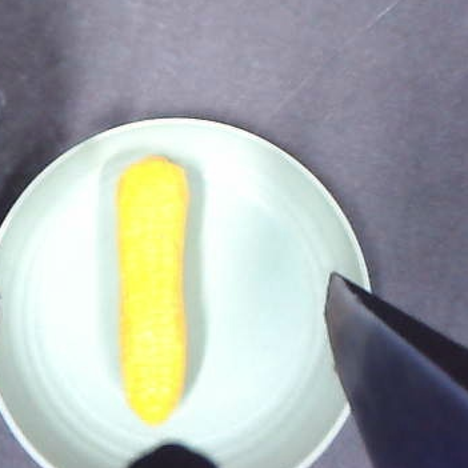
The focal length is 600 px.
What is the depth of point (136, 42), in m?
0.387
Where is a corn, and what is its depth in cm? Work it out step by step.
Pixel: (154, 184)
Edge pixels: (153, 156), (153, 423)
Size in pixels = 423 - 156 = 267 px
Physical size ≈ 13.3 cm
Distance = focal length · physical size / size in pixels = 600 · 13.3 / 267 = 29.9 cm
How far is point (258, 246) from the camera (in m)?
0.335
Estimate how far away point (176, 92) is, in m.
0.374
